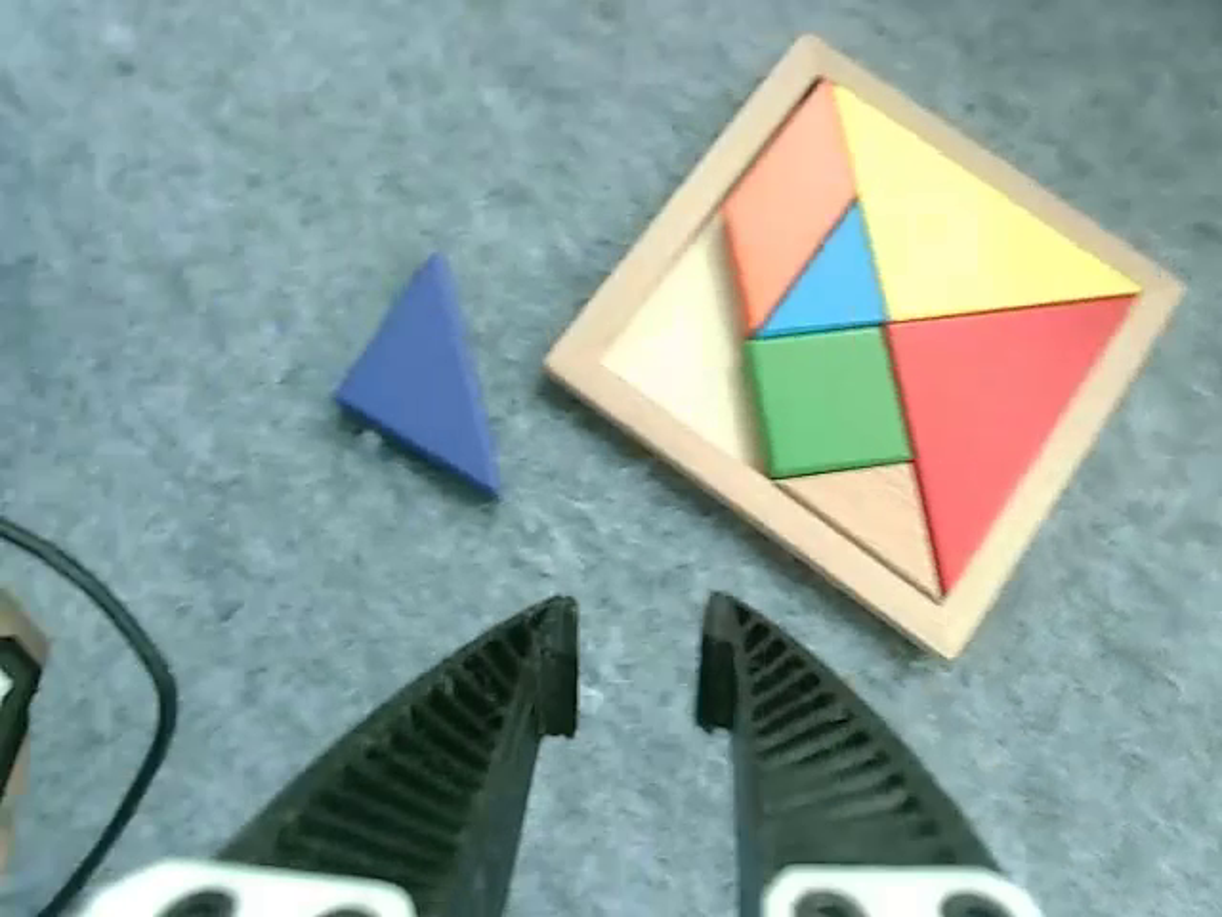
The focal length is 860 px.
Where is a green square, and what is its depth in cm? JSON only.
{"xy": [825, 383], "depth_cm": 21.4}
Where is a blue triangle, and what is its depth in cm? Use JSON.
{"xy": [837, 295], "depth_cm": 21.9}
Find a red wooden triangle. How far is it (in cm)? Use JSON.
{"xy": [990, 381], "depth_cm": 21.7}
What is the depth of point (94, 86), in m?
0.230
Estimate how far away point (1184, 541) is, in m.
0.221
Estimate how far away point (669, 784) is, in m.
0.203
